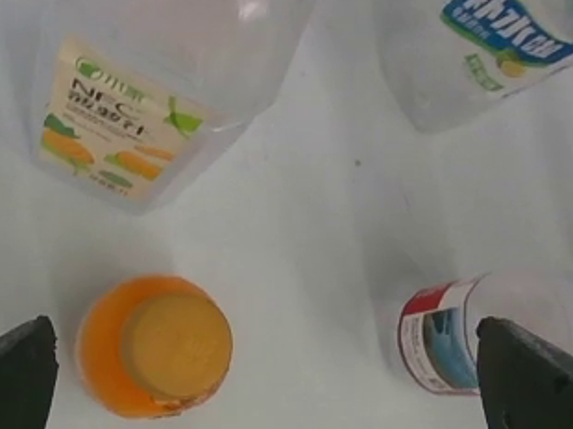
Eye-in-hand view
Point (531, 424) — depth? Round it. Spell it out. Twelve centimetres
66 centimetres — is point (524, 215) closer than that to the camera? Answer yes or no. Yes
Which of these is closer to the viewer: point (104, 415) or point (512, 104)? Point (104, 415)
